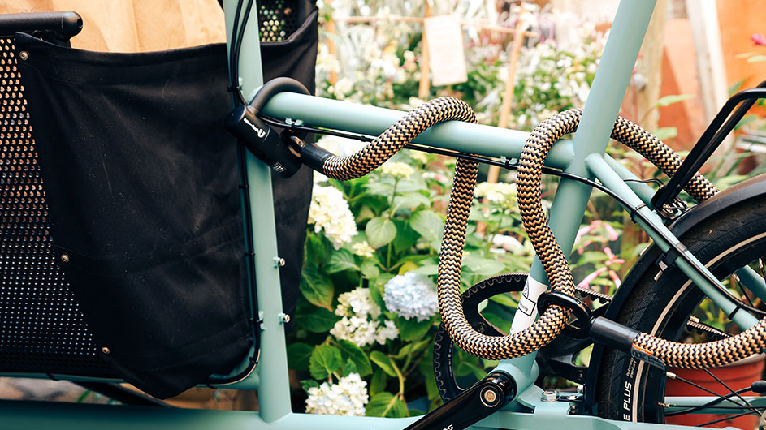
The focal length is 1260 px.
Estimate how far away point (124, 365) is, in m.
1.26
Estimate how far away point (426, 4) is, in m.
2.19
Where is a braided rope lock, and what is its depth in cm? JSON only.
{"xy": [547, 242], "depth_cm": 125.3}
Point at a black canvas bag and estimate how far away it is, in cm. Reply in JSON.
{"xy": [159, 200], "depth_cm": 125.4}
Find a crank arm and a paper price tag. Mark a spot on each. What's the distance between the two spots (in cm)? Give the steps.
Crank arm: pixel (442, 423), depth: about 131.5 cm
Paper price tag: pixel (444, 49), depth: about 197.9 cm
Offset in the image plane: about 47.6 cm
Depth offset = 197.9 - 131.5 = 66.4 cm
Total distance = sqrt(offset in the image plane^2 + depth offset^2) = sqrt(47.6^2 + 66.4^2) = 81.7 cm
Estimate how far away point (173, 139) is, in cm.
127.3
